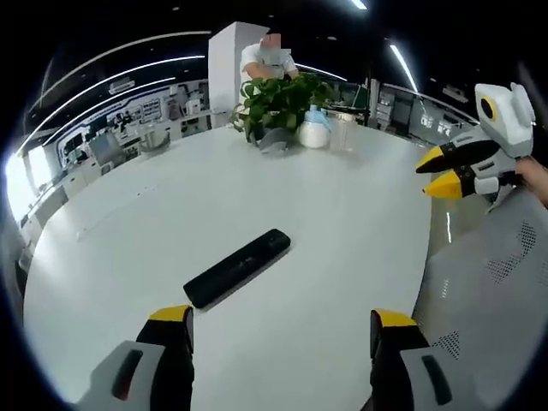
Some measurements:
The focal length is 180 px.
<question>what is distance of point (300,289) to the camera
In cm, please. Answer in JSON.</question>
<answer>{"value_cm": 19.9}</answer>
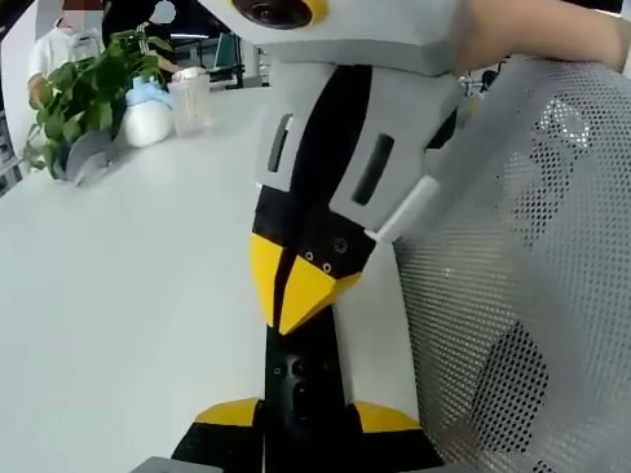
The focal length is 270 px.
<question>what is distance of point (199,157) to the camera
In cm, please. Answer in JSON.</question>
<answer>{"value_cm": 39.3}</answer>
